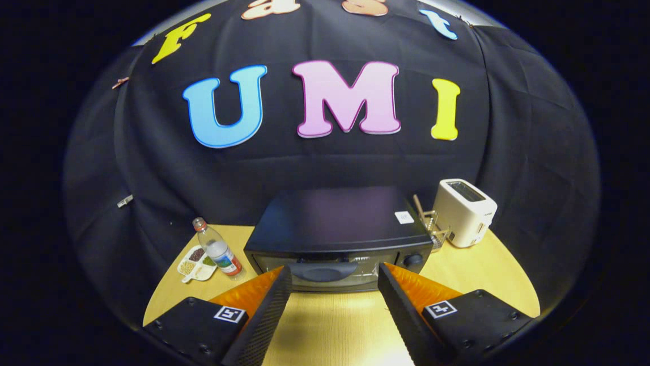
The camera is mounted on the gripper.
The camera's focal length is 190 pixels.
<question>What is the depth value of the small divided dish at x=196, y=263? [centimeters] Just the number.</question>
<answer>42</answer>
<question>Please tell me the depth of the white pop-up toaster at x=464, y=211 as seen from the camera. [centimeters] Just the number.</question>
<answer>39</answer>
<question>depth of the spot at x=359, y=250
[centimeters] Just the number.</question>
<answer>27</answer>
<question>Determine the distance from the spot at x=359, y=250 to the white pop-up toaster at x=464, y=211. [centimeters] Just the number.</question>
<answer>34</answer>
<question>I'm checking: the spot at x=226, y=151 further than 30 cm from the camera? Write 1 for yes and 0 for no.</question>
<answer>1</answer>
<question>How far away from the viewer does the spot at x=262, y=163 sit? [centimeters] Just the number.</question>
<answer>61</answer>
